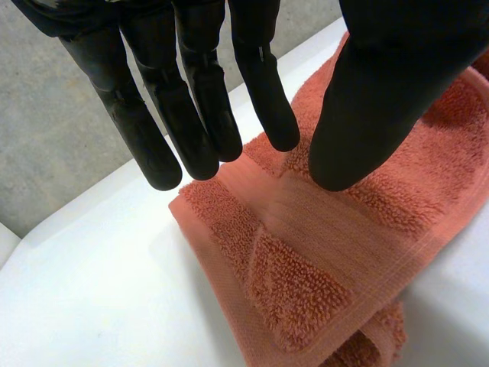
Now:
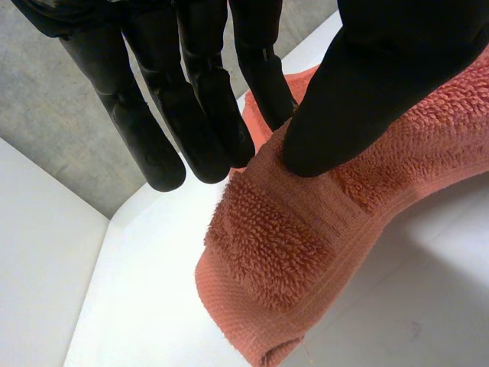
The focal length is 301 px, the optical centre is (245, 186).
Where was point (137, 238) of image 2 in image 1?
[38, 266]
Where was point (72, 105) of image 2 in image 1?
out of view
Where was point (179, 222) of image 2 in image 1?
[86, 252]
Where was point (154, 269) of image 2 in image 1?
[39, 311]
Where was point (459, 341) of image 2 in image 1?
out of view
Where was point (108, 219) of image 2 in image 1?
[20, 237]
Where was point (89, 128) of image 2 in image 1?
[8, 131]
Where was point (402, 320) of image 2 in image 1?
out of view
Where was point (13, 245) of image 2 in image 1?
out of view
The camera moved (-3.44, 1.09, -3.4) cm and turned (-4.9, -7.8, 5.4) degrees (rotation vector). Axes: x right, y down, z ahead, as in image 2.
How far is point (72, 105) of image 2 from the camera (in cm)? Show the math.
In image 1: out of view, so can't triangulate
Depth by eye ≈ 56.3 cm
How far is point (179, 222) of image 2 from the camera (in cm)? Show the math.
In image 1: (86, 252)
Lens distortion: small
Corrected for the turn = (86, 252) rotated by (4.9, 7.8, -5.4) degrees = (142, 234)
Disparity in x = 142 - 179 = -37 px
Pixels from centre = 142 - 245 = -103 px
Depth = (focal length × move right - pixels from centre × move ahead) / disparity = (301 × (-3.44) - (-103) × (-3.4)) / (-37) = (-1035.44 - 350.2) / (-37) = -1385.64 / (-37) = 37.4 cm
